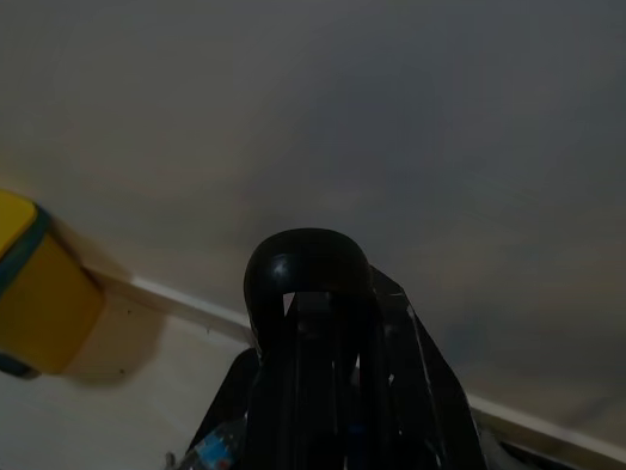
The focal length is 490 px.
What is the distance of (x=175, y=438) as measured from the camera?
2.532 ft

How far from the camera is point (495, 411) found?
2.129 feet

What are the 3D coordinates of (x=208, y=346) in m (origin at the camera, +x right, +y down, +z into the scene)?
(-0.182, 0.192, 0.847)

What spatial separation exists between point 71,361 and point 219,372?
0.276 meters

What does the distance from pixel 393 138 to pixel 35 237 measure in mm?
617

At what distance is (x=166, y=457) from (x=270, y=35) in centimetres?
68.0

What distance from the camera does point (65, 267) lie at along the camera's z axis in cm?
80.9

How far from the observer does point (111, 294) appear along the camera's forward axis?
0.915 metres

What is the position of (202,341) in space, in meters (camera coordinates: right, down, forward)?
(-0.193, 0.185, 0.852)

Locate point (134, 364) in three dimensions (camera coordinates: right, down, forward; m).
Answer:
(-0.312, 0.225, 0.849)

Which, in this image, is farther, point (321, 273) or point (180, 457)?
point (180, 457)

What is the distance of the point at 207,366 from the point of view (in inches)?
32.65

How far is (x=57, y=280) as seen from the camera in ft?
2.611

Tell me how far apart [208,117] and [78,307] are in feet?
1.966

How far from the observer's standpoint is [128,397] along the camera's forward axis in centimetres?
82.0

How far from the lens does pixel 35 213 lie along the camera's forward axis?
72.5cm

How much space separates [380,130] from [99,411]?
0.724 meters

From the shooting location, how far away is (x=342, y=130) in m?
0.353

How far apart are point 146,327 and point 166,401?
143 millimetres

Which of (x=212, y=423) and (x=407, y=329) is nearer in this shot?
(x=407, y=329)
